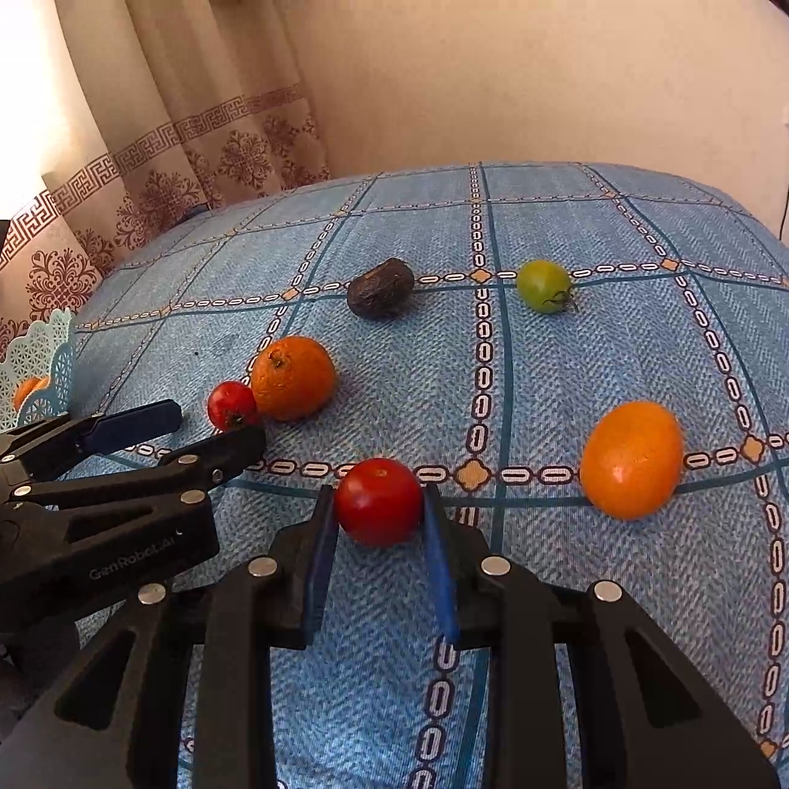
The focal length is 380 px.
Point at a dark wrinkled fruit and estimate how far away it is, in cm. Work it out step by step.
Location: (377, 294)
Edge pixels: (351, 311), (413, 274)
Apparent span = sqrt((413 - 351)**2 + (311 - 274)**2) = 72 px
Actual span ~ 3.8 cm
Depth = focal length * actual span / apparent span = 380 * 3.8 / 72 = 20.1 cm
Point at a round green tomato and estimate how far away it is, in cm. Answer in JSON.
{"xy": [542, 280], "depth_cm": 16.4}
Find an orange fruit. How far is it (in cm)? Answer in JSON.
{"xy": [630, 472], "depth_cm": 9.3}
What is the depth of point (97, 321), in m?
0.316
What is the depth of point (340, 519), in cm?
11.2
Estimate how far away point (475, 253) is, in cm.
22.1
